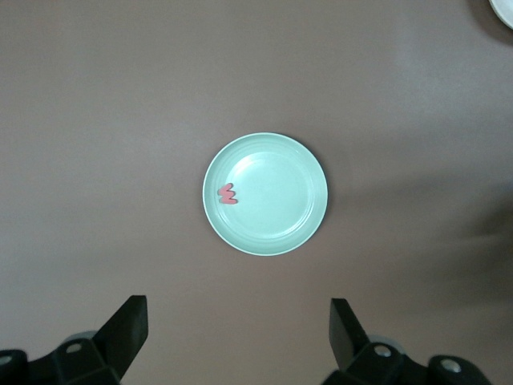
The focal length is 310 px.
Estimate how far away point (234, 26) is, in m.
0.482
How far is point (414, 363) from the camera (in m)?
0.107
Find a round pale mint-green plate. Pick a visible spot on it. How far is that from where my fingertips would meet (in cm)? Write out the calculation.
Where the fingertips would meet: at (239, 313), depth ≈ 16.4 cm
Round pale mint-green plate: at (266, 188), depth ≈ 51.7 cm
Ahead = object depth - fingertip depth = 51.7 - 16.4 = 35.3 cm
Right of the fingertips ≈ 2.3 cm
Down from the fingertips ≈ -7.4 cm
Distance = √(ahead² + right² + down²) = √(35.3² + 2.3² + (-7.4)²) = 36.1 cm
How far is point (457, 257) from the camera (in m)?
0.517
